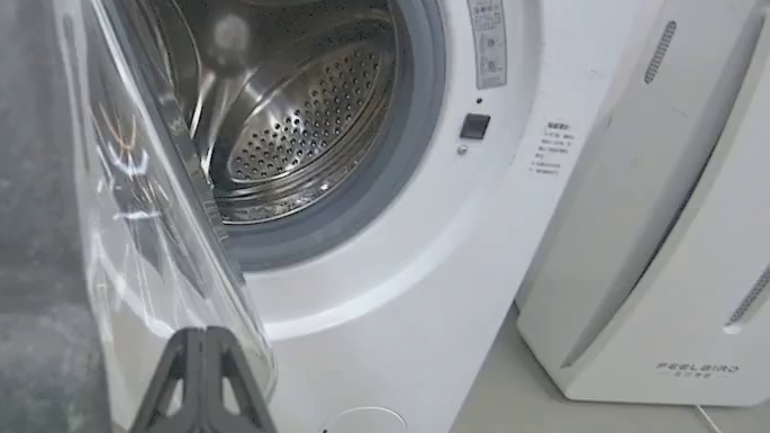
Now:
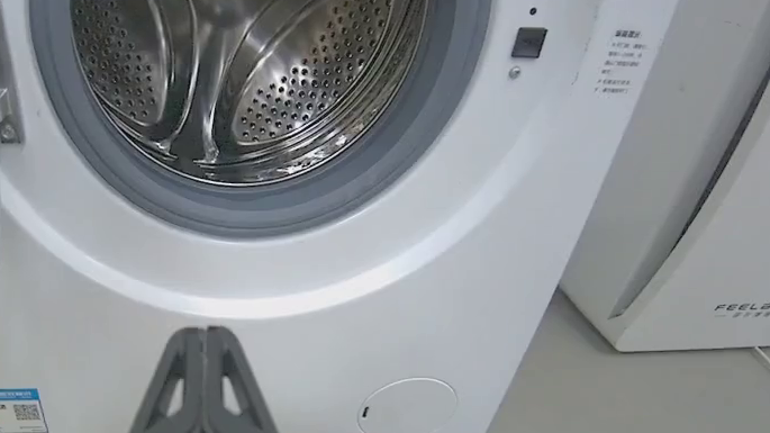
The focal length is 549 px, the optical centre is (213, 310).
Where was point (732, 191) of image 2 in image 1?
[671, 261]
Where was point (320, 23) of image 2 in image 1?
[314, 79]
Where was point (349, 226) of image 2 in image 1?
[315, 267]
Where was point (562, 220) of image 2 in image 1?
[501, 278]
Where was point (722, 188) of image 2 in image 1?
[663, 257]
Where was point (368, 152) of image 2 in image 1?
[340, 202]
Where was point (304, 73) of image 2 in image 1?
[296, 122]
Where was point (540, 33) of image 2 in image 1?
[484, 119]
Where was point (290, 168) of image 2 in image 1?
[276, 206]
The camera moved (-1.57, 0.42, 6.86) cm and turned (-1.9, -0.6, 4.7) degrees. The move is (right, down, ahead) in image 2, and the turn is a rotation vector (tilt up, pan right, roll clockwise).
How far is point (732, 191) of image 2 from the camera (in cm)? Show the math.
In image 1: (671, 261)
Lens distortion: too large to triangulate
Depth ≈ 64.1 cm
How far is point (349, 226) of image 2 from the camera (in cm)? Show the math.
In image 1: (315, 267)
Lens distortion: small
Without the rotation = (315, 267) rotated by (1.9, 0.6, -4.7) degrees = (317, 240)
Disparity in x = 317 - 349 = -32 px
Pixels from centre = 317 - 213 = 104 px
Depth = (focal length × move right - pixels from centre × move ahead) / disparity = (549 × (-1.57) - 104 × 6.86) / (-32) = (-861.93 - 713.44) / (-32) = -1575.37 / (-32) = 49.2 cm
